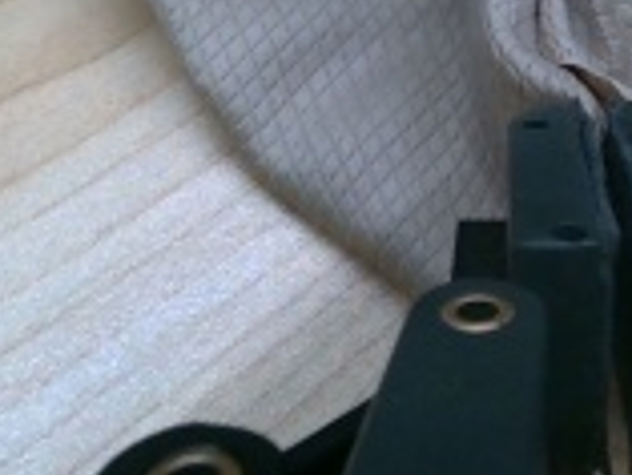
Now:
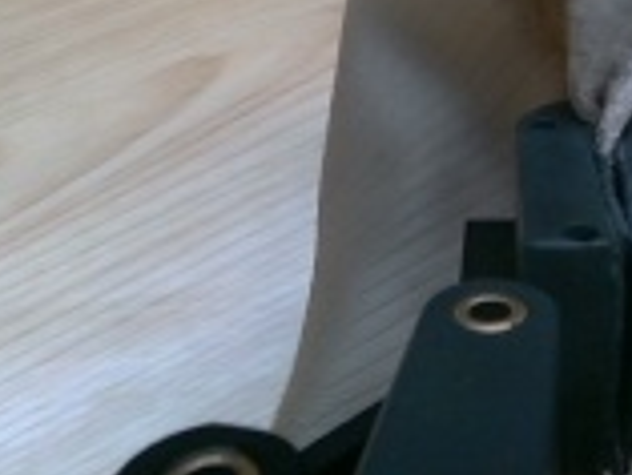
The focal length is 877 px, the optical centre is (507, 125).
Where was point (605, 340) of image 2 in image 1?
on the gripper
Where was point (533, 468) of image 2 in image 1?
on the gripper
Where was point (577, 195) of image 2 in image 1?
on the gripper
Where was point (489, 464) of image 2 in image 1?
on the gripper
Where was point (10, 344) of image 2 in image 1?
out of view
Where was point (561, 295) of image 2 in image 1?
on the gripper
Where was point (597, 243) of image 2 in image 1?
on the gripper
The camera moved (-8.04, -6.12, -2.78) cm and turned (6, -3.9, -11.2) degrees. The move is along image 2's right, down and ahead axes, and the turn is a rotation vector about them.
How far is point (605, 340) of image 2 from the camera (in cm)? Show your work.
Same point in image 1: it moves with the camera, so can't triangulate
Depth: about 7.9 cm
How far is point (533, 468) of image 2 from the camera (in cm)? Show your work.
Same point in image 1: it moves with the camera, so can't triangulate
Depth: about 5.5 cm
